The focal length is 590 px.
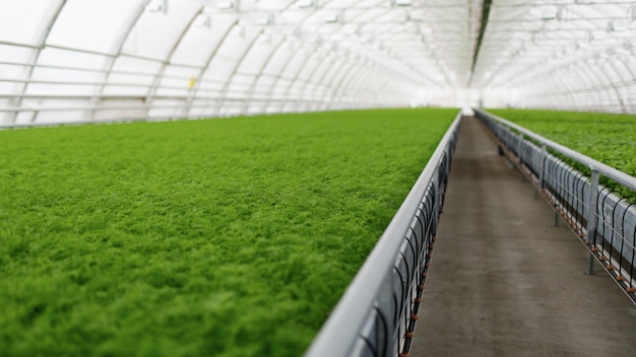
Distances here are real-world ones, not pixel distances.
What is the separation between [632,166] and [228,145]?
6.12m

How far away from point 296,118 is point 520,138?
1268 cm

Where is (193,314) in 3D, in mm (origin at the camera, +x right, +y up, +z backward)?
(-481, -528, -2266)

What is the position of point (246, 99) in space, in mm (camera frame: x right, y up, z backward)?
(-4371, 4805, -35750)

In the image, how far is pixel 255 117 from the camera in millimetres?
25203

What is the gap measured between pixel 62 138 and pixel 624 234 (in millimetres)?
10167

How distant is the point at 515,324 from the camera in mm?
5363

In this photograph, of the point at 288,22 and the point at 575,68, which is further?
the point at 575,68

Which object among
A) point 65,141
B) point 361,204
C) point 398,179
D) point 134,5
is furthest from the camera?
point 134,5

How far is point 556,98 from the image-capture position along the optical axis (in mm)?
75312

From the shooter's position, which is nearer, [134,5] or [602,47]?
[134,5]

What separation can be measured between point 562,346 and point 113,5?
19524 millimetres

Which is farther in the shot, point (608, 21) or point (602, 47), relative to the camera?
point (602, 47)

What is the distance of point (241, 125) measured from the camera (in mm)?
17188

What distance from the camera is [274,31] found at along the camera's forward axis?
29.6 metres

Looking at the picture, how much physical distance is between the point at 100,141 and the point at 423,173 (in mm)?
8208

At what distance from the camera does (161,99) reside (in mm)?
27641

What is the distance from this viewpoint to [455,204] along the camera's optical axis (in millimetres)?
11258

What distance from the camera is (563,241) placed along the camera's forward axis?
26.8 ft

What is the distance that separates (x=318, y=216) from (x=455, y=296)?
9.12ft

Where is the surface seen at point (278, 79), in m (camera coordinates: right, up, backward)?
(-2.66, 6.73, -39.78)

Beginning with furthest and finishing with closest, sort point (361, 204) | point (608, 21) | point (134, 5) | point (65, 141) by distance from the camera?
point (608, 21)
point (134, 5)
point (65, 141)
point (361, 204)

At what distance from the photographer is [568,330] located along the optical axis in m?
5.23
